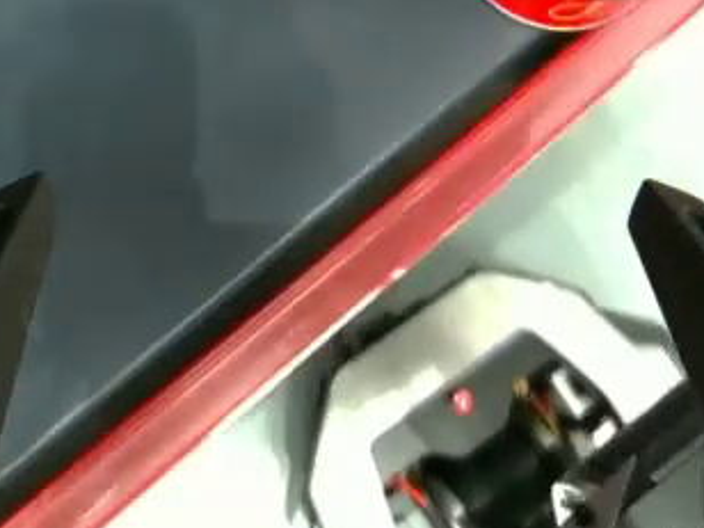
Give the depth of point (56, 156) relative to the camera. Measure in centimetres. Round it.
Roughly 21 centimeters from the viewpoint.
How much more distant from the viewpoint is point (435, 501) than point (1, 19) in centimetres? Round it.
It's 79 centimeters deeper.
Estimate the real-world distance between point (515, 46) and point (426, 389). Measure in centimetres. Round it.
Somewhere around 80 centimeters.
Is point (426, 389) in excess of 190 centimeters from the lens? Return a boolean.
false
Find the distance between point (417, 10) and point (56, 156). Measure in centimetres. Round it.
Estimated: 12 centimeters.
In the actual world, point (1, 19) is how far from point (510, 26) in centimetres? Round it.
roughly 15 centimeters
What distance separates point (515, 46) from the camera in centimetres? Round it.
Its depth is about 23 centimeters.
